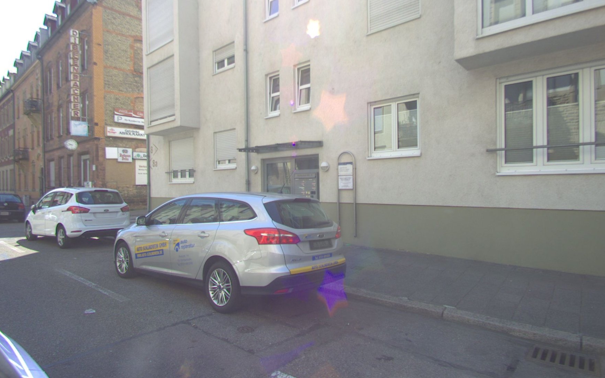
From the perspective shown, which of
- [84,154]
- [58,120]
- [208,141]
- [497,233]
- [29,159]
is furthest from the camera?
[29,159]

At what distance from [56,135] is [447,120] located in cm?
2760

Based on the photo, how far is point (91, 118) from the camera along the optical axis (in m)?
19.7

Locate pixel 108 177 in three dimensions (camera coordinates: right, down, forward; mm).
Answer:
(-11425, -656, 19906)

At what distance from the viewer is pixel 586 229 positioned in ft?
17.9

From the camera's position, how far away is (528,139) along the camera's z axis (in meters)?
6.06

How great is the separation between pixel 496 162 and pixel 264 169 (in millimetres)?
6130

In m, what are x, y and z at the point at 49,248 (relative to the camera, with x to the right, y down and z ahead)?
(-6.75, 1.54, 8.99)

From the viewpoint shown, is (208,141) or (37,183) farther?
(37,183)

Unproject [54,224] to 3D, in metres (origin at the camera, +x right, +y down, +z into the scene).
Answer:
(-6.63, 0.91, 9.01)

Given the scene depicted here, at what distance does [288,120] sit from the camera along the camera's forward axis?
944 centimetres

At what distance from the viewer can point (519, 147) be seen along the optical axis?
6158mm

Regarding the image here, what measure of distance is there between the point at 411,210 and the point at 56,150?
26.8 meters

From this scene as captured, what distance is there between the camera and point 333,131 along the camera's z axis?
8497 millimetres

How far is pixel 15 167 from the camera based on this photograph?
3463 centimetres

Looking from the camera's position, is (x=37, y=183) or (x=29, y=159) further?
(x=29, y=159)

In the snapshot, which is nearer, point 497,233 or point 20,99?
point 497,233

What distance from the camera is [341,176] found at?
8.33 meters

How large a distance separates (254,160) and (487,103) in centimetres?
633

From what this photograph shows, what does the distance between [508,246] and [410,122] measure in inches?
117

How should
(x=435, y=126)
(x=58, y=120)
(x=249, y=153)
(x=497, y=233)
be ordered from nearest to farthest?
(x=497, y=233) < (x=435, y=126) < (x=249, y=153) < (x=58, y=120)

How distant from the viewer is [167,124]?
12.3 m

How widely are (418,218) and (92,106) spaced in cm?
1989
